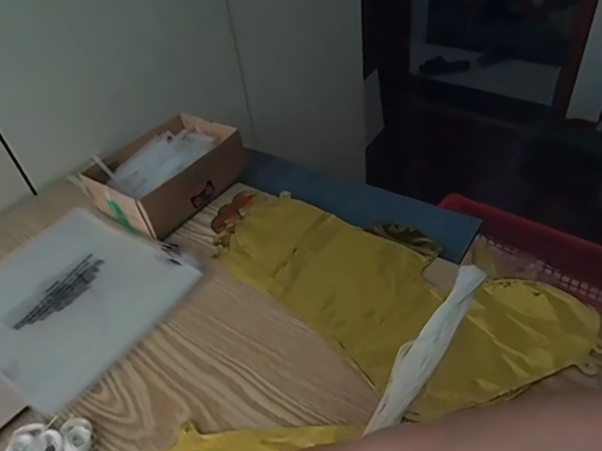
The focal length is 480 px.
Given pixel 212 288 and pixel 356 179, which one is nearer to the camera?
pixel 212 288

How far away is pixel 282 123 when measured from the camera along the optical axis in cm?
150.3

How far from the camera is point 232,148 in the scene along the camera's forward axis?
2.268 feet

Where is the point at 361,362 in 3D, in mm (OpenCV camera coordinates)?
(58, 131, 461)

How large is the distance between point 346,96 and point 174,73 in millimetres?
610

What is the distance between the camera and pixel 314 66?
1.387m

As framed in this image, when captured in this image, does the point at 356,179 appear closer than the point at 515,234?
No

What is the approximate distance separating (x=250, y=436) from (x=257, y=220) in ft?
0.941

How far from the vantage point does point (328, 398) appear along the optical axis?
17.40 inches

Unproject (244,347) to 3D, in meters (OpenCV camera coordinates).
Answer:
(-0.057, 0.124, 0.494)

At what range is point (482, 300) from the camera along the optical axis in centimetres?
49.5

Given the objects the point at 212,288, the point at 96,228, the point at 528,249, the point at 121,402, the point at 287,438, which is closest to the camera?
the point at 287,438

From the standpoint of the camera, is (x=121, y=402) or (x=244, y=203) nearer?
(x=121, y=402)

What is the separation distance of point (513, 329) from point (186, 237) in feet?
1.324

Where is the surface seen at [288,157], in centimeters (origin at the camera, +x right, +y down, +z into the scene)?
(-3.8, -22.0, 156.1)

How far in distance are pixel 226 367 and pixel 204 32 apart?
2.243 ft

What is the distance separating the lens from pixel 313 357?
47.5 centimetres

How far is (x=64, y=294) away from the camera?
1.868ft

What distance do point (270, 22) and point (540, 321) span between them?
1121 mm

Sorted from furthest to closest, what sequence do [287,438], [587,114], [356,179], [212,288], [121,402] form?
[587,114], [356,179], [212,288], [121,402], [287,438]

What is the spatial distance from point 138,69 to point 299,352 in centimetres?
70.3

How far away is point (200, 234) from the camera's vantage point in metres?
0.633

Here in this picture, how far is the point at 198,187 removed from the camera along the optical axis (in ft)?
2.146
